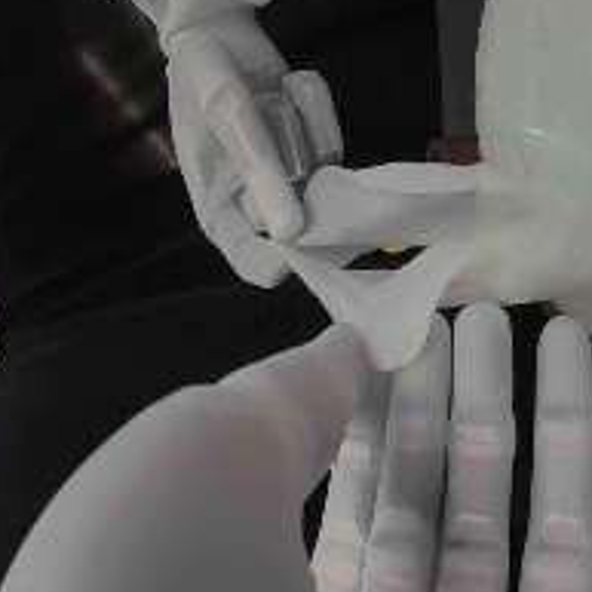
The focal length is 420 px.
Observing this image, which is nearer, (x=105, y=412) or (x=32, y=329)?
(x=105, y=412)

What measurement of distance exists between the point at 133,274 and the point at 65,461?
0.558 meters

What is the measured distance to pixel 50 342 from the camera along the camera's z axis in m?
1.263

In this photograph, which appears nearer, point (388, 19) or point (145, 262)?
point (388, 19)

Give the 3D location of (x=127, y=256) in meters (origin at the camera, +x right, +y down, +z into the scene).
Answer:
(-0.544, -0.126, 1.328)

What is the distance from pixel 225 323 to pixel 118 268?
53.3 centimetres

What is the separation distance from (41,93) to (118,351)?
67.0 centimetres

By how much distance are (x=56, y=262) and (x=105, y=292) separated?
0.780 feet

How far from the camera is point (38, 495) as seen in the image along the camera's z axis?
826 mm

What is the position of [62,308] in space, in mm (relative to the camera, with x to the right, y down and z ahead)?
(-804, -7, 1340)

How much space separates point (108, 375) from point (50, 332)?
0.444 metres

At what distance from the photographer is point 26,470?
0.898 m

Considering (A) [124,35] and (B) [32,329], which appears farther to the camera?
(B) [32,329]

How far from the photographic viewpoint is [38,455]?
0.922m

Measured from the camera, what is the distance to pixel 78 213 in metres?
1.262

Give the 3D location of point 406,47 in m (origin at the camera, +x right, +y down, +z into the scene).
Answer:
(0.285, -0.534, 1.063)

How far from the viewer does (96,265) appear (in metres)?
1.345

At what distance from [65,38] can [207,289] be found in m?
0.708

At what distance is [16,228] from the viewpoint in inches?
50.26

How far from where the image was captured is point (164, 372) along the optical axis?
0.974 m

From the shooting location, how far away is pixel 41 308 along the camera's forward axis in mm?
1391
